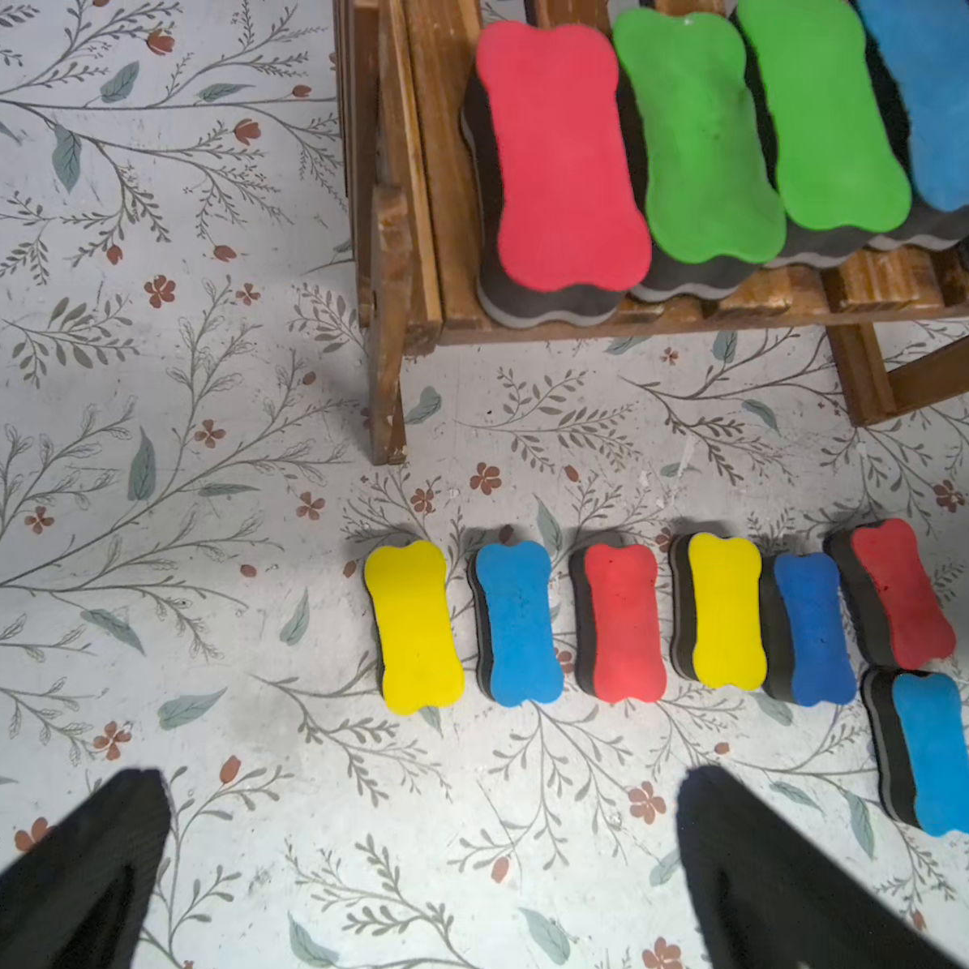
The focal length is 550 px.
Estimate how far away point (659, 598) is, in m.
0.288
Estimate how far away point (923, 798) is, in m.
0.263
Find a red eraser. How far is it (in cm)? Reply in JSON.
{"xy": [572, 228], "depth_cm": 12.6}
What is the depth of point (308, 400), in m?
0.288
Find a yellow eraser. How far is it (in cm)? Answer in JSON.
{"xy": [405, 572], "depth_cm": 25.7}
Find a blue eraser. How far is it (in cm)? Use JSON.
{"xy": [519, 666], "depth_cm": 25.5}
